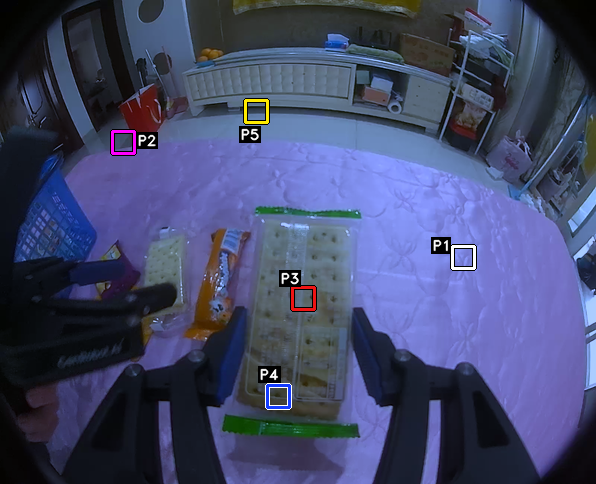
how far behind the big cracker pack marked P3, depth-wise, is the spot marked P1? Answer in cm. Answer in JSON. {"result_cm": 7.5}
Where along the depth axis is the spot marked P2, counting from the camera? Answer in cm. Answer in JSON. {"result_cm": 129.1}
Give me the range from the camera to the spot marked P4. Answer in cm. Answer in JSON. {"result_cm": 9.4}
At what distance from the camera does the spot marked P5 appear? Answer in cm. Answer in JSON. {"result_cm": 126.0}
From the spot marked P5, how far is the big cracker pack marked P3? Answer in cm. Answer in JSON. {"result_cm": 150.9}
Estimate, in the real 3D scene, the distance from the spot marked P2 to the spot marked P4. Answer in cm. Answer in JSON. {"result_cm": 210.3}
